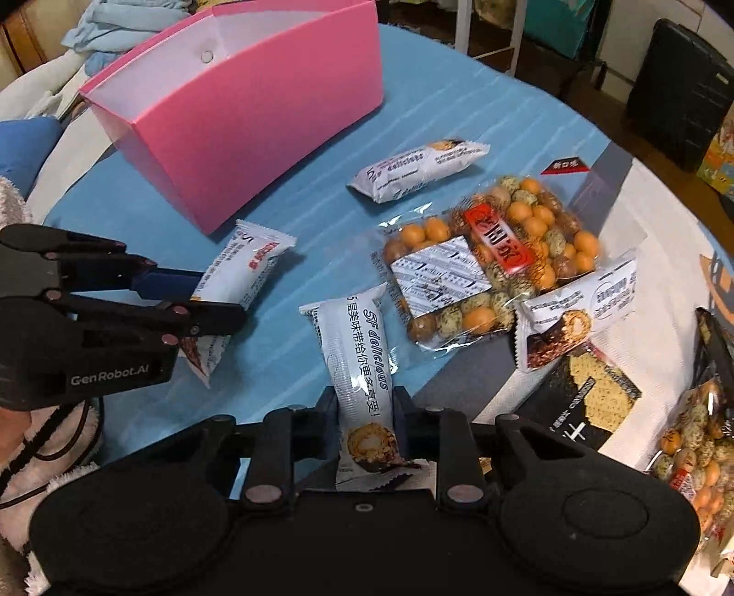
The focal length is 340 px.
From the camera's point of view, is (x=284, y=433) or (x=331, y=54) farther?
(x=331, y=54)

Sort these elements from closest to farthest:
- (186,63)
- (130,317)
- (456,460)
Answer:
(456,460) → (130,317) → (186,63)

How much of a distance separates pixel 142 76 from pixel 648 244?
0.57 meters

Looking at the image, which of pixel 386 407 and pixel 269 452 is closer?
pixel 269 452

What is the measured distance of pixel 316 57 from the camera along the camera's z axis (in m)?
0.19

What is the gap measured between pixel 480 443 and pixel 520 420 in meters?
0.01

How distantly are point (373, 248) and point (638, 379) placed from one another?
199 mm

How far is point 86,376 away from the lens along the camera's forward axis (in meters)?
0.09

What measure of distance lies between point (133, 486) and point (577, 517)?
0.272ft

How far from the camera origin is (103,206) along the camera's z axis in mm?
281

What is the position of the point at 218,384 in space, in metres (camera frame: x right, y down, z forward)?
(-0.088, 0.040, 0.192)

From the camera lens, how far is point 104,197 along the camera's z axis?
288 mm

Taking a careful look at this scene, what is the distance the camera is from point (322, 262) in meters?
0.22

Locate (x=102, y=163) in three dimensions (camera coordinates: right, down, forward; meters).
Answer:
(-0.352, -0.210, 0.324)

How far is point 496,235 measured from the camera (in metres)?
0.19

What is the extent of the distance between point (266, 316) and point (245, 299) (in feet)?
0.07

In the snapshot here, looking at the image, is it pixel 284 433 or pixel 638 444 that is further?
pixel 638 444

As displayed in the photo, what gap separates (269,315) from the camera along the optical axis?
0.21 metres

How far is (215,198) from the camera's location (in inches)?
8.25

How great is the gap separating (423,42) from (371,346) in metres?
0.44

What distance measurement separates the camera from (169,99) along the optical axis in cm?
13.4

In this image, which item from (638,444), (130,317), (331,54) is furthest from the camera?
(331,54)

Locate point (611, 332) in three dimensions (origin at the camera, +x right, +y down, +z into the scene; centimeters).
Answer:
(16.3, 0.9, 18.2)
